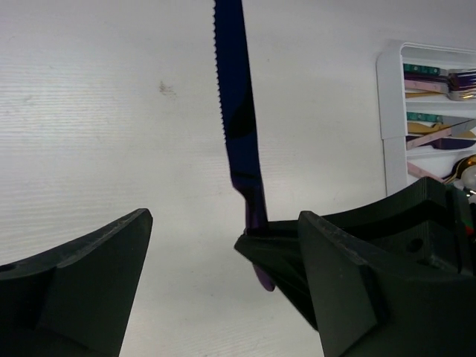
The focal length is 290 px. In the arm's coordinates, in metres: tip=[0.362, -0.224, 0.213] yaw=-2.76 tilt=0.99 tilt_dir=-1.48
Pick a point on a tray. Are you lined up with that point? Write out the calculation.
Tray: pixel (390, 97)
Going straight down, the gripper lands at: (159, 205)
Gap right in the image ≈ 0.323 m
Gap up in the image ≈ 0.159 m
Image right, in the arm's axes = (cos(yaw), sin(yaw)) = (cos(-2.76), sin(-2.76)) = (-0.928, -0.372)
Image up, in the arm's axes = (-sin(yaw), cos(yaw)) = (0.372, -0.928)
Move = gap right · image right + gap up · image up = 0.323 · (-0.928, -0.372) + 0.159 · (0.372, -0.928) = (-0.241, -0.268) m
Target = tip + move = (0.362, -0.224) + (-0.241, -0.268) = (0.121, -0.492) m
Distance to move = √((-0.241)² + (-0.268)²) = 0.360 m
Lined up (within 0.02 m)? 0.360 ≥ 0.02, so no
